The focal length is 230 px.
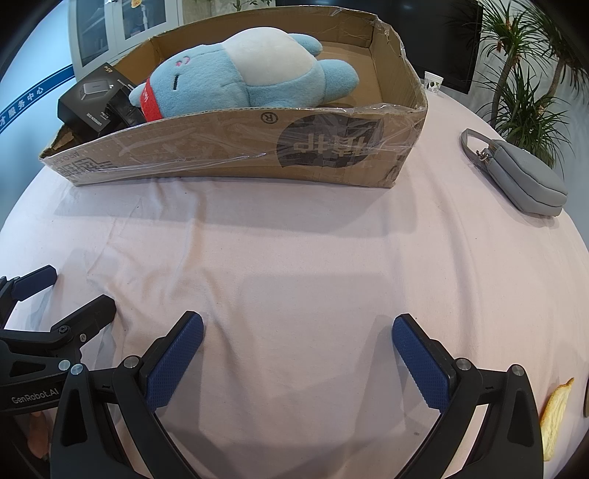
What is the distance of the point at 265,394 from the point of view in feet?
0.30

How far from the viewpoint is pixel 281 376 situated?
9.7 cm

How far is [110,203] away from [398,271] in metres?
0.27

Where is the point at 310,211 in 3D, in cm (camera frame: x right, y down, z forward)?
(1.1, -2.6, 16.1)

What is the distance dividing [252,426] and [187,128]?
17.2 cm

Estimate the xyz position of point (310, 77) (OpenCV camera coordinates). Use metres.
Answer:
(0.012, -0.140, 0.149)

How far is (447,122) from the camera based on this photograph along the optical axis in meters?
0.33

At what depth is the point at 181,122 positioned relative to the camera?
11.4 cm

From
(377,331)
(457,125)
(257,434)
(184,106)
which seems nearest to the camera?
(257,434)

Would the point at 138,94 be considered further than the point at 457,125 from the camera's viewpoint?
No

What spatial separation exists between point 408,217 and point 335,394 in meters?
0.13

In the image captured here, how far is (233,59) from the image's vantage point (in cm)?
12.5

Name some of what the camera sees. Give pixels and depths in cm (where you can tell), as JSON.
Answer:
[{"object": "dark screen", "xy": [457, 41]}, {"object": "paper cup", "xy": [433, 80], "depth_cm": 49.2}, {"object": "pink cloth", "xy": [313, 251], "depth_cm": 14.0}]

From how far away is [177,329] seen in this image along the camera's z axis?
0.09 metres

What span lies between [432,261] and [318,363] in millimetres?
101

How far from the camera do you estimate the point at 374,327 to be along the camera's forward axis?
0.11 metres

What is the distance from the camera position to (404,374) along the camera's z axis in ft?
0.31
